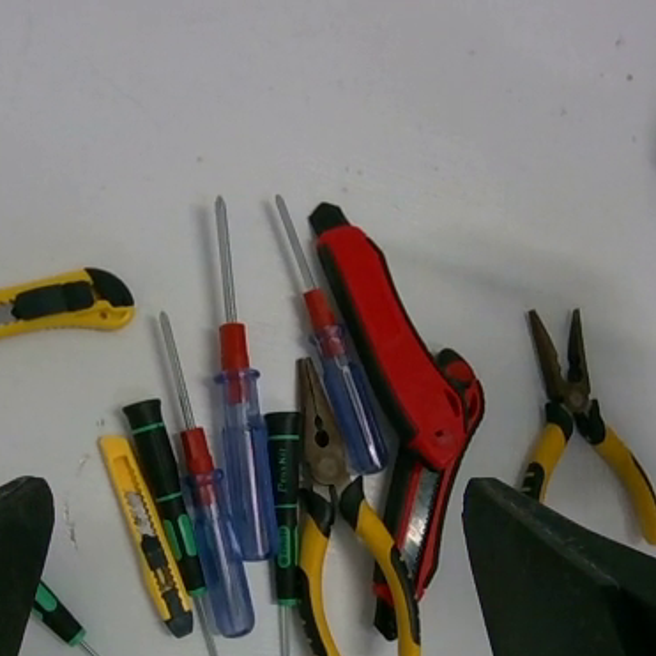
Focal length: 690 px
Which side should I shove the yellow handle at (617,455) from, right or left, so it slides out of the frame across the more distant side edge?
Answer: right
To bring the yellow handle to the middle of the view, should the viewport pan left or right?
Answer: right
